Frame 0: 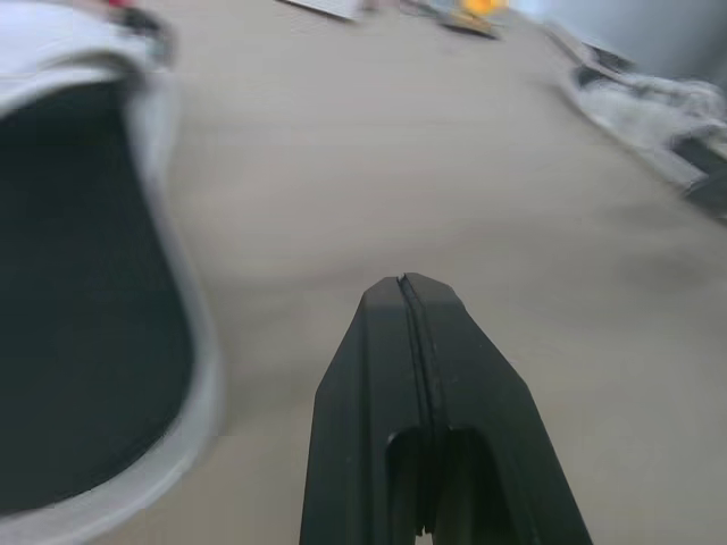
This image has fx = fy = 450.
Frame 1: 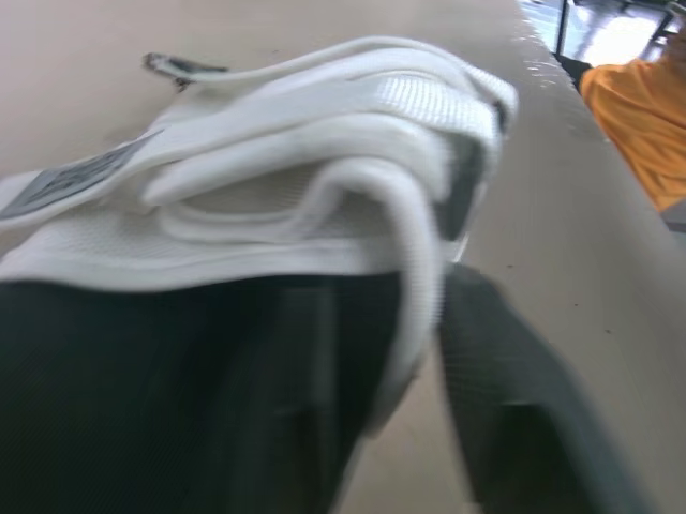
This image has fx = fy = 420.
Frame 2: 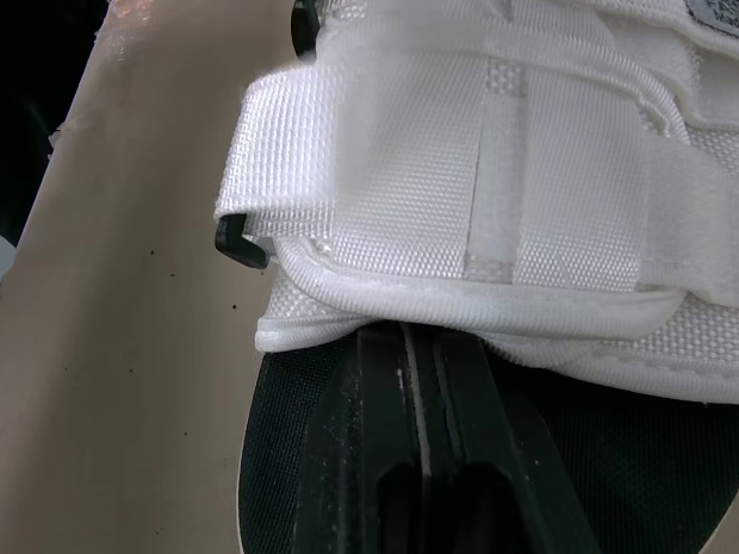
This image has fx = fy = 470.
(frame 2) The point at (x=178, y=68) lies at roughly 18.2 cm from the camera.
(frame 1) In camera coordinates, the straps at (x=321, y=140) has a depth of 7.6 cm.
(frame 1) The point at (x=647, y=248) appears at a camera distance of 18.8 cm.
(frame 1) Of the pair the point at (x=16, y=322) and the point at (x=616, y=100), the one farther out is the point at (x=616, y=100).
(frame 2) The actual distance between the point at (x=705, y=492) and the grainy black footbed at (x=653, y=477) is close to 0.9 cm.
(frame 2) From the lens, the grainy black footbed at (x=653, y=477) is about 8.2 cm away.
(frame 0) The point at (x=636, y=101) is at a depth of 43.7 cm.
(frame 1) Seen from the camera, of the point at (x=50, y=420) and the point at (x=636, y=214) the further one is the point at (x=636, y=214).
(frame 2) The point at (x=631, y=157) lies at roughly 7.8 cm from the camera.
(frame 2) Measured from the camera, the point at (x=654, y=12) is 8.8 cm away.
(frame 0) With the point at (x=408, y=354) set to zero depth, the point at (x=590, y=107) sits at 39.7 cm.
